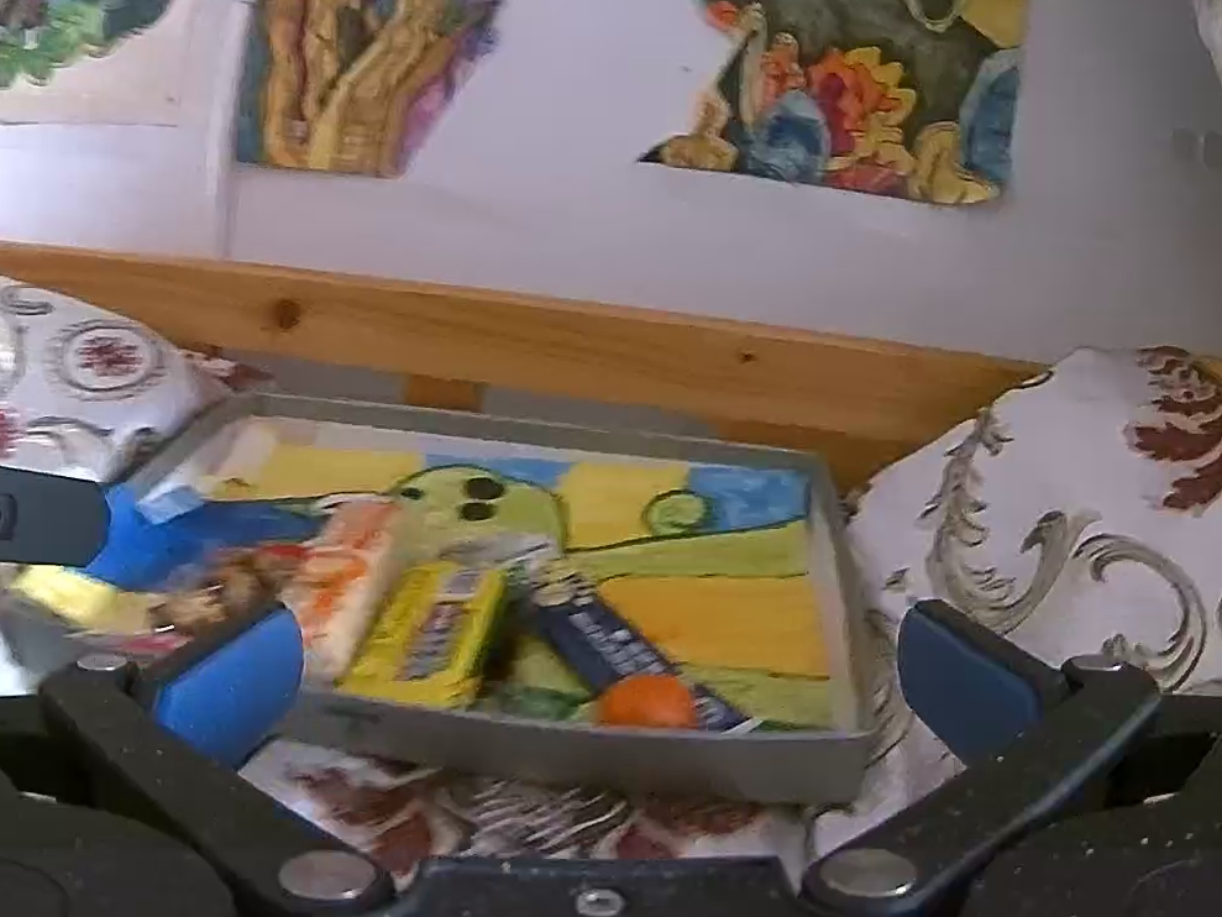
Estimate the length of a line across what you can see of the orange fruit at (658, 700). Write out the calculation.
Real size ≈ 3.3 cm
Edge pixels: (598, 700), (695, 700)
Apparent size = 695 - 598 = 97 px
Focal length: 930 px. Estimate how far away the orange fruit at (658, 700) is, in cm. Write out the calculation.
Distance = focal length · real size / apparent size = 930 · 3.3 / 97 = 31.6 cm
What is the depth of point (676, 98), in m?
0.572
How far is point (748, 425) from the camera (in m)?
0.530
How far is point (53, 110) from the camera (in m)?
0.620
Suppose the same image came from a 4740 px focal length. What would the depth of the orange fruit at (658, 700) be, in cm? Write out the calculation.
Distance = focal length · real size / apparent size = 4740 · 3.3 / 97 = 161.3 cm
